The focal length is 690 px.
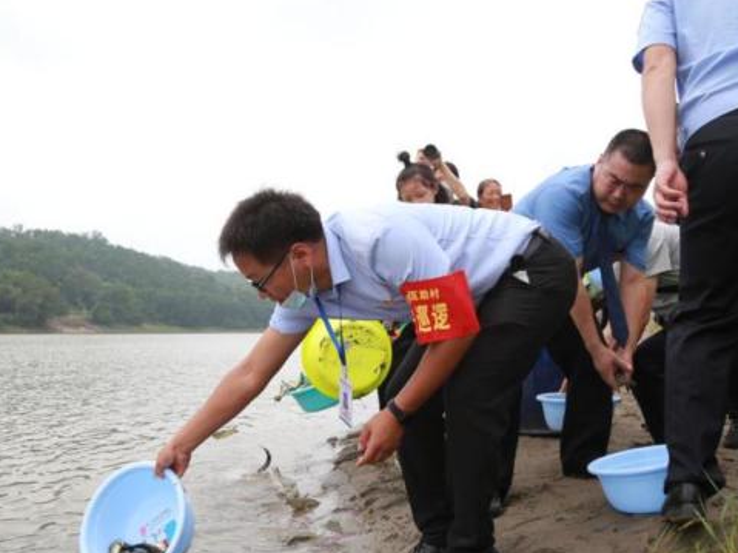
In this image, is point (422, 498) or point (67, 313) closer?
point (422, 498)

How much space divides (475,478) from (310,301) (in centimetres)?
78

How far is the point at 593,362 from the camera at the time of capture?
10.1 feet

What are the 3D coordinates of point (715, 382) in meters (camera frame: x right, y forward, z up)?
(1.01, 2.02, -0.31)

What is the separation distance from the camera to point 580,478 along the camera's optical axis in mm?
3306

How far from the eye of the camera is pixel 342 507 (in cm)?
419

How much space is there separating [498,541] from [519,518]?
231mm

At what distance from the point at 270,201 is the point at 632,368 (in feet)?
6.20

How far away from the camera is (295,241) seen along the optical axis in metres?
2.13

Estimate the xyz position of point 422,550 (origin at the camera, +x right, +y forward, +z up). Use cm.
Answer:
(21, 260, -104)

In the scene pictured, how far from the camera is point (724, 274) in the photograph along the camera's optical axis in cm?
203

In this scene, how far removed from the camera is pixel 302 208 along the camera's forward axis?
216 cm

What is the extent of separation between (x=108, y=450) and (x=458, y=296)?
5457 millimetres

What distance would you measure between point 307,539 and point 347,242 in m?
2.11

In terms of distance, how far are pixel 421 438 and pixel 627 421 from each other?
303 centimetres

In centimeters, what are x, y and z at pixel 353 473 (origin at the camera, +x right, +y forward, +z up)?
(-11, 499, -143)

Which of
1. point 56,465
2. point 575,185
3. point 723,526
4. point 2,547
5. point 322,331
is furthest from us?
point 56,465

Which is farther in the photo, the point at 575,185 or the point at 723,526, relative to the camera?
the point at 575,185

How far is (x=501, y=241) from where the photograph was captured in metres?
2.32

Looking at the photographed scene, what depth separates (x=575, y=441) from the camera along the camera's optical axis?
332cm

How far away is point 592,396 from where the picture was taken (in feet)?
10.8

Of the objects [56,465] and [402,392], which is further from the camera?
[56,465]

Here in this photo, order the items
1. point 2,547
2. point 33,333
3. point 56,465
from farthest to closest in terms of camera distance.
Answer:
point 33,333, point 56,465, point 2,547
